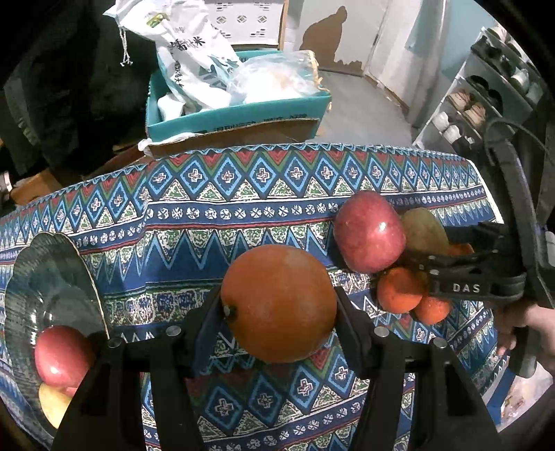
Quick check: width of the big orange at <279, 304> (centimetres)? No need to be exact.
roughly 5 cm

